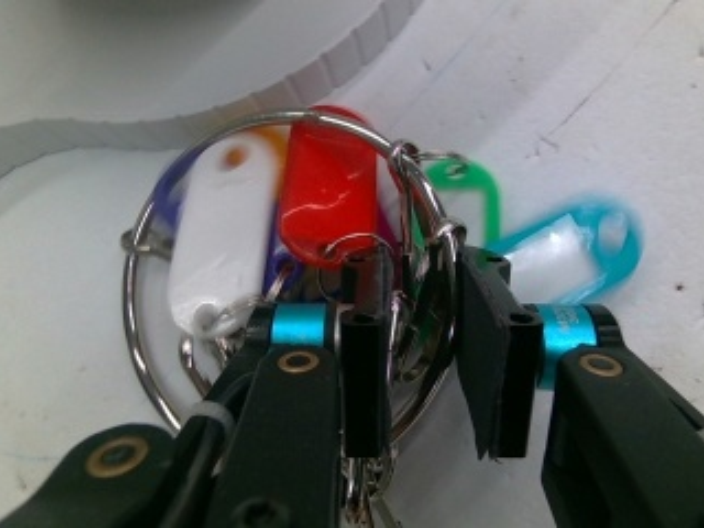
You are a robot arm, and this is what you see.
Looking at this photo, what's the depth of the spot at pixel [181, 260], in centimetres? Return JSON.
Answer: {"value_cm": 11.4}
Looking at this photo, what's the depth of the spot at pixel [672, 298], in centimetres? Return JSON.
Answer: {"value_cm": 10.9}
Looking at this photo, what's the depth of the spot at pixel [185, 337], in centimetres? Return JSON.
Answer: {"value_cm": 12.7}
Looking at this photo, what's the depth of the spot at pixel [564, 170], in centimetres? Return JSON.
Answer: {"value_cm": 11.9}
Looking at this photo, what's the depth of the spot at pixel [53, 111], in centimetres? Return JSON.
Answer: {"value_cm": 13.3}
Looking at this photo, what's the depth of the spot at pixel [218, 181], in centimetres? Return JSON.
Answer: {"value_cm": 11.9}
